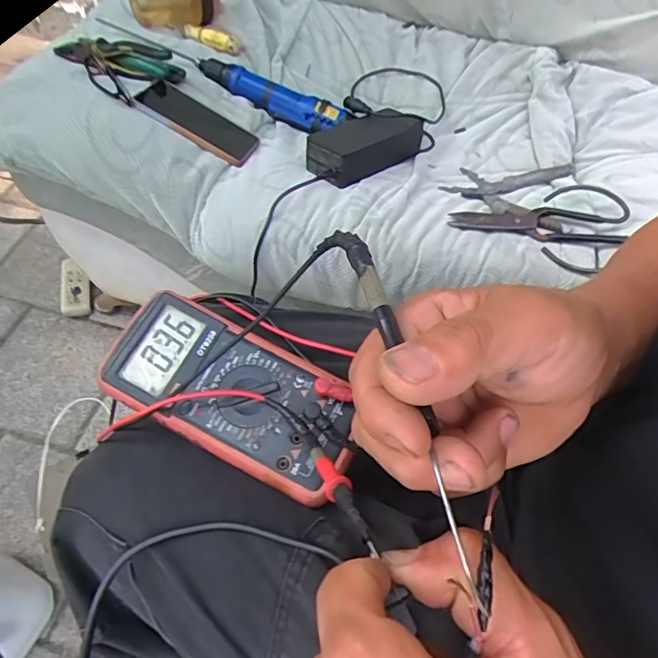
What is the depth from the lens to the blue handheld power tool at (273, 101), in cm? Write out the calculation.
Edge pixels: (197, 63), (342, 120)
Physical size across the view ≈ 23.3 cm
Size in pixels = √((342 - 197)² + (120 - 63)²) = 156 px
Focal length ≈ 490 px
Depth = focal length × physical size / size in pixels = 490 × 23.3 / 156 = 73.2 cm
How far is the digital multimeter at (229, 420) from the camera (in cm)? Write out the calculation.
Edge pixels: (122, 333), (350, 457)
Physical size across the view ≈ 18.3 cm
Size in pixels = √((350 - 122)² + (457 - 333)²) = 260 px
Depth = focal length × physical size / size in pixels = 490 × 18.3 / 260 = 34.5 cm
